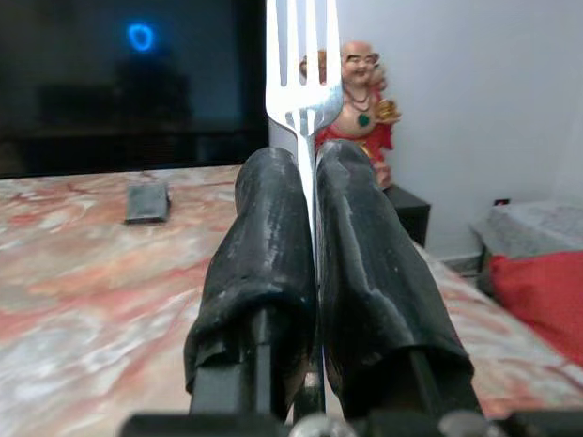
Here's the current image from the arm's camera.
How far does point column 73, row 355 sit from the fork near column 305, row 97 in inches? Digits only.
12.4
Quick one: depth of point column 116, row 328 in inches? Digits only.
13.8
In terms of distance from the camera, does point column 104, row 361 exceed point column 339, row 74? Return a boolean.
True
